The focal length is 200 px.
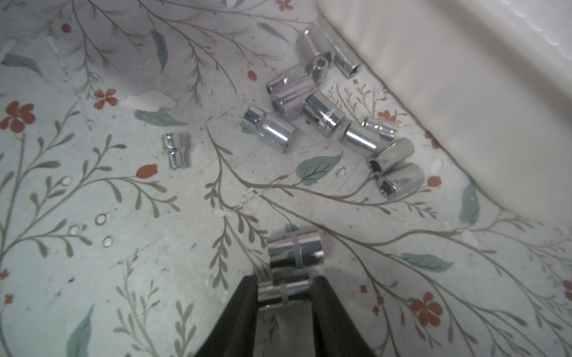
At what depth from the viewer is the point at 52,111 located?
0.391ft

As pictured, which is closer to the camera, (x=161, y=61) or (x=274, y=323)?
(x=274, y=323)

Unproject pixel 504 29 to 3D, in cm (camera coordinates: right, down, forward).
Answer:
(7.9, -4.8, 7.1)

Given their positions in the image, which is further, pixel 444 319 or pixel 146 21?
pixel 146 21

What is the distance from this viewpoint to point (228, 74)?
5.38 inches

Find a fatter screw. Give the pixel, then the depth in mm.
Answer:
(295,253), 93 mm

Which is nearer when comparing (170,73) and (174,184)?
(174,184)

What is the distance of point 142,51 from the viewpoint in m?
0.137

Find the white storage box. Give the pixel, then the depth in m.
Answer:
[464, 92], 0.098 m

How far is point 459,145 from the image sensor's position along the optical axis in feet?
0.385

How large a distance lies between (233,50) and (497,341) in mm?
223

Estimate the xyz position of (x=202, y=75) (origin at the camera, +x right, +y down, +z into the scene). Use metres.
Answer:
(-0.055, -0.063, 0.135)

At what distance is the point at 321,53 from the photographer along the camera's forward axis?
0.126 meters

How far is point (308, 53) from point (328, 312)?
5.23 inches

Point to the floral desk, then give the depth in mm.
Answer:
(108, 216), 105 mm

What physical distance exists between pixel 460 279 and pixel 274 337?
0.104 meters

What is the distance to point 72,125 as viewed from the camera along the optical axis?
0.118 meters

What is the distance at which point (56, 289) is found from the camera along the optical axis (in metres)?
0.094

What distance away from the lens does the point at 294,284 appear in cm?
9.2

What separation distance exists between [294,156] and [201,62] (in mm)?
90

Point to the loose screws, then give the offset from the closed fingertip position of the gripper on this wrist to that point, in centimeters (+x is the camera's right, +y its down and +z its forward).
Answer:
[324,117], offset (2.4, -8.2, 2.1)
